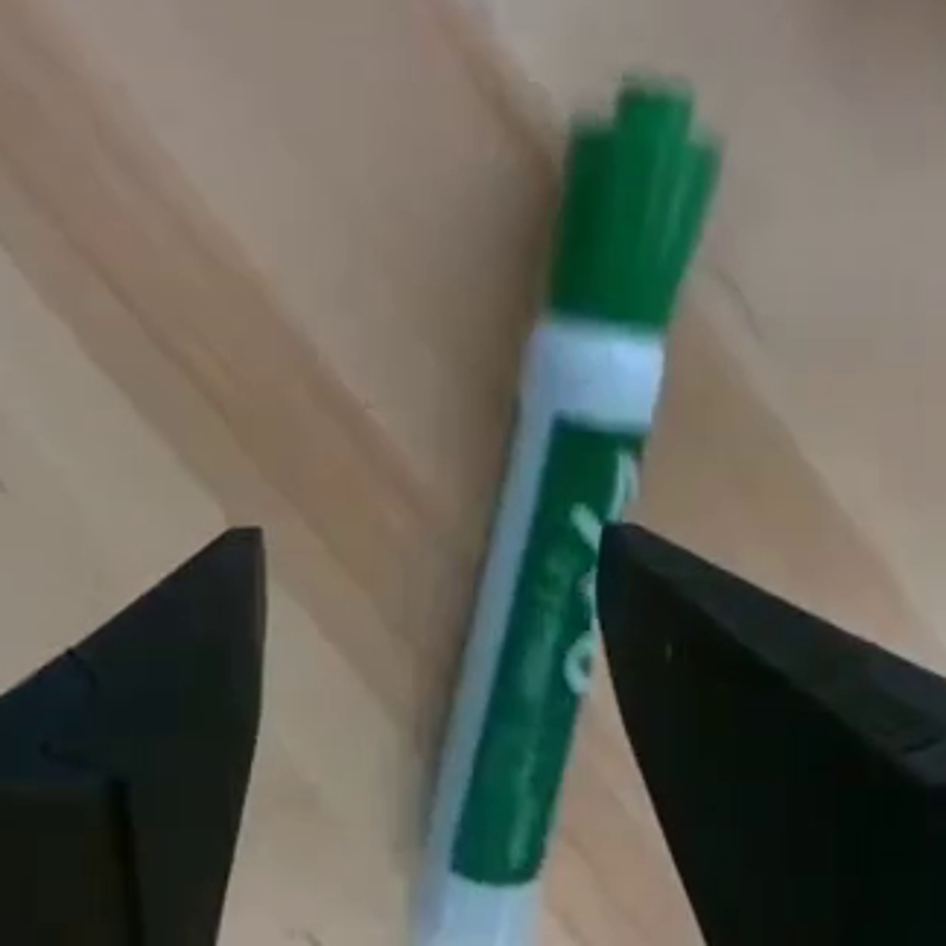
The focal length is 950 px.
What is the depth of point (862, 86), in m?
0.112
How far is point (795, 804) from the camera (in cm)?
7.0
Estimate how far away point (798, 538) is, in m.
0.124
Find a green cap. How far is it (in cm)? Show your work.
Position in the image: (640, 170)
Edge pixels: (617, 322), (656, 83)
Apparent size = √((656 - 617)² + (322 - 83)²) = 242 px
Real size ≈ 2.7 cm
Depth = focal length · real size / apparent size = 950 · 2.7 / 242 = 10.6 cm
